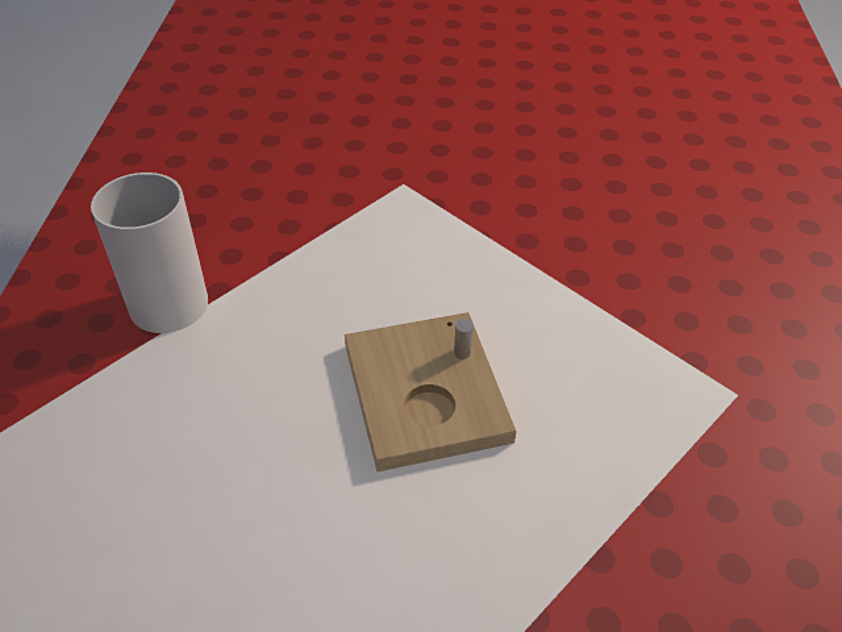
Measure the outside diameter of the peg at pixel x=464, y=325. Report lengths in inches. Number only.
0.5
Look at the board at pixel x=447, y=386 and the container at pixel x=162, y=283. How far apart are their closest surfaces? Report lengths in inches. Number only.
4.6
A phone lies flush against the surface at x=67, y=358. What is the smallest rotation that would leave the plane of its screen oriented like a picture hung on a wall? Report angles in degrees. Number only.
90
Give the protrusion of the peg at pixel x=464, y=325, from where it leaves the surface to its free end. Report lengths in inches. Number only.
1.2
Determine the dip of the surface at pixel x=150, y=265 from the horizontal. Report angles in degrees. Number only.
90
